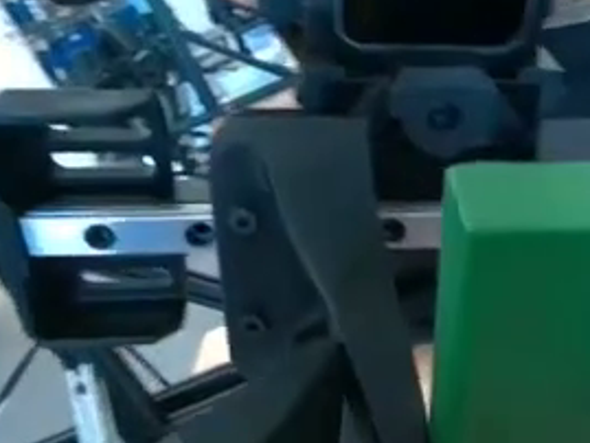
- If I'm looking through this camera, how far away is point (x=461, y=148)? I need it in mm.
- 154 mm.
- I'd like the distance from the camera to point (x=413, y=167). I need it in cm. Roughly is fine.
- 16 cm or so.
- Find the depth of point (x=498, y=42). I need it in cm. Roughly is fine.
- Somewhere near 16 cm.
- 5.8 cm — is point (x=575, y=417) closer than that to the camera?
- no
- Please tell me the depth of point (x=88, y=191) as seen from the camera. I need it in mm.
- Estimated at 169 mm.
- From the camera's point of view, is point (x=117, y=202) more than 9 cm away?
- yes
